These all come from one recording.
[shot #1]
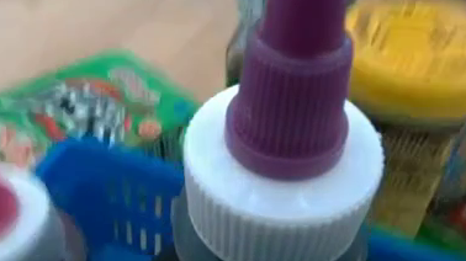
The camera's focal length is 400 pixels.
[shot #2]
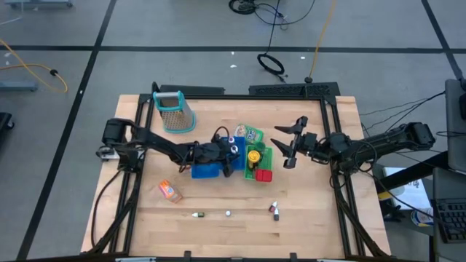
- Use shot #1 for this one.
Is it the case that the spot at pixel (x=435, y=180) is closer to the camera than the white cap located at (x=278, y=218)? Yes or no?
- no
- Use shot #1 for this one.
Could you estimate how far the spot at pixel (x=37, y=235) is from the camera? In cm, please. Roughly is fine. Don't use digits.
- eight centimetres
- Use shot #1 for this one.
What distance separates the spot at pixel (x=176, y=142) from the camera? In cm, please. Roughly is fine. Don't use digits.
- eighteen centimetres
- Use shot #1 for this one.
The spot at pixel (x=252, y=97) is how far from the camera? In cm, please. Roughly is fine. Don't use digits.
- five centimetres
